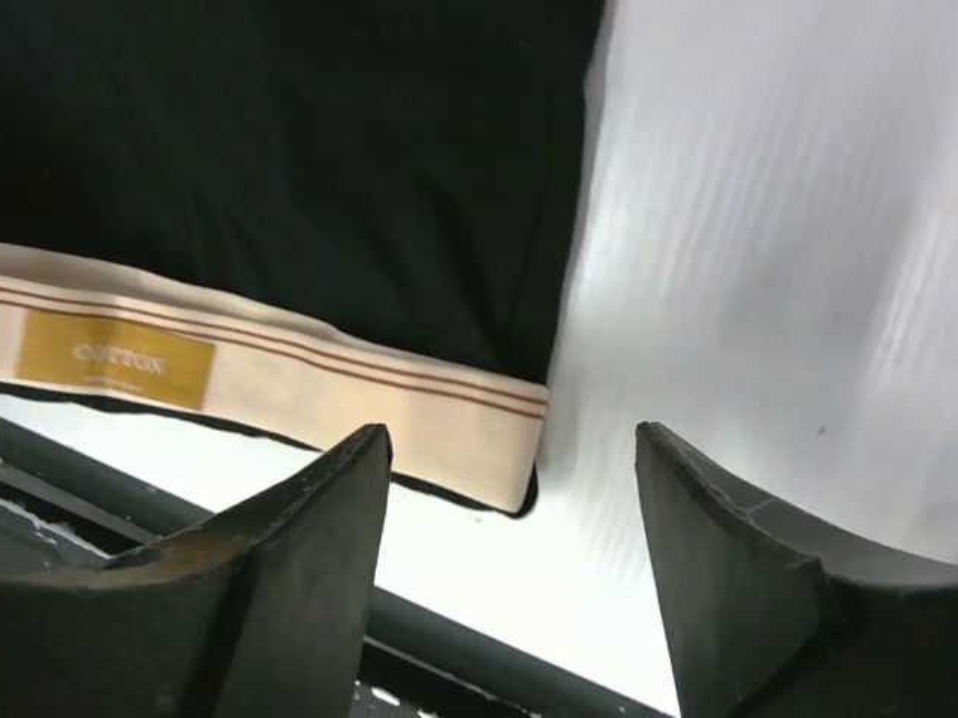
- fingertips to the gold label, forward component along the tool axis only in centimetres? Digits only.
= 5.2
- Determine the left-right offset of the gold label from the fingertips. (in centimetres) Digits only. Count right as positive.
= -13.4
